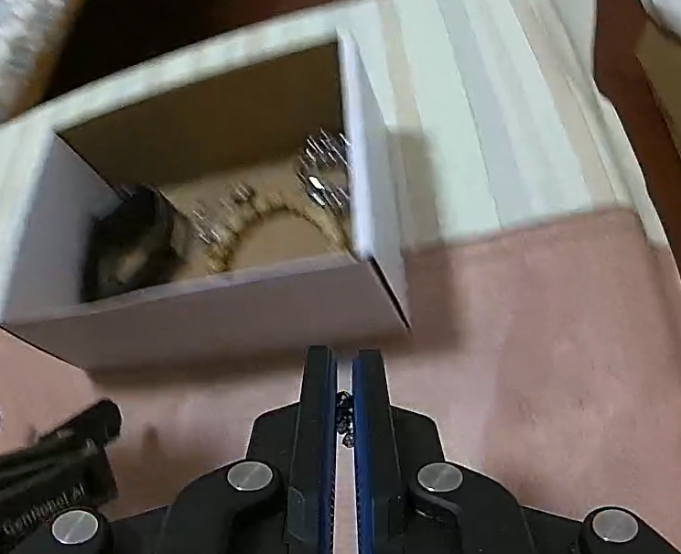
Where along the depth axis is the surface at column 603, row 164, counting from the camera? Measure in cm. 24.8
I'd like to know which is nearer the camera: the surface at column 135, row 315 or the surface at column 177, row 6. surface at column 135, row 315
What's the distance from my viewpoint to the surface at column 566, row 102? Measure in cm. 27.1
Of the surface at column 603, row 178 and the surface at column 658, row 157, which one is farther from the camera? surface at column 658, row 157
